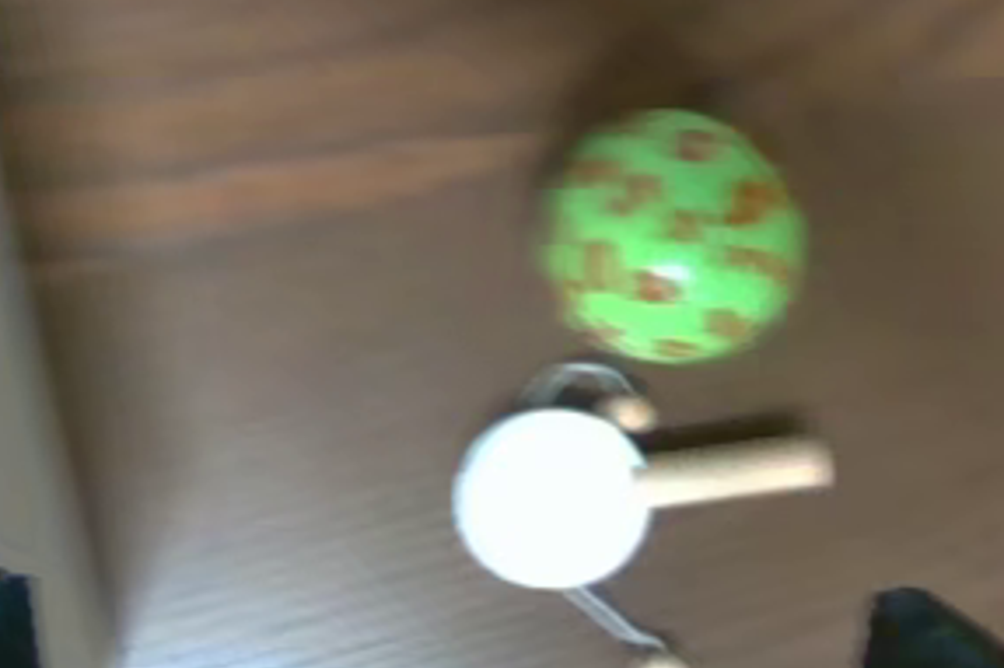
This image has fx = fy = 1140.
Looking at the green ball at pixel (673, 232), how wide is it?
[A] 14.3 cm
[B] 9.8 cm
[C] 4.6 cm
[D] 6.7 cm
[D]

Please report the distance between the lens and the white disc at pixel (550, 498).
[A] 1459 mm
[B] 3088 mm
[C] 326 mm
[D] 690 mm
[C]

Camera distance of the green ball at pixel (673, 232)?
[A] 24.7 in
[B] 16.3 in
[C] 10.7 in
[C]

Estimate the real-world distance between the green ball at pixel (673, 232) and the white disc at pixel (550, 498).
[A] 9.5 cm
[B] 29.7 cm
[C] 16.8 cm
[A]

